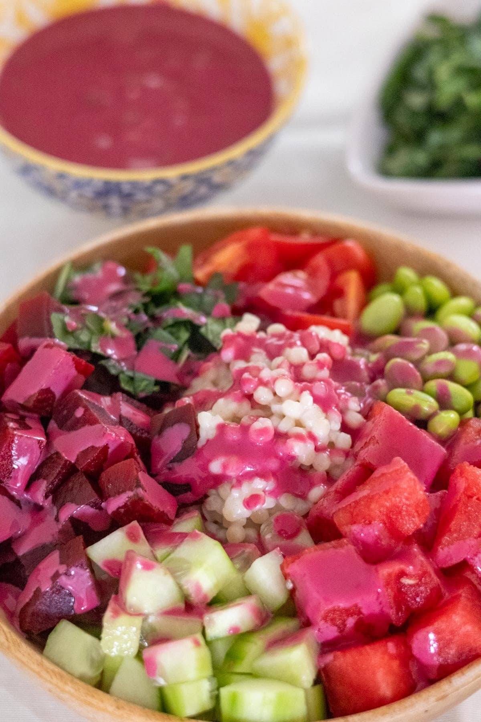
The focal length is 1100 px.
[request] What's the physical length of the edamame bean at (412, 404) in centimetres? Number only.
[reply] 1.6
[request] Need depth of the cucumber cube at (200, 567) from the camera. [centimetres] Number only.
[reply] 29.8
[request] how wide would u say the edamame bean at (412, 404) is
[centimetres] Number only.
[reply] 0.9
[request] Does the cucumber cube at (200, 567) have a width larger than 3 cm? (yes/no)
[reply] no
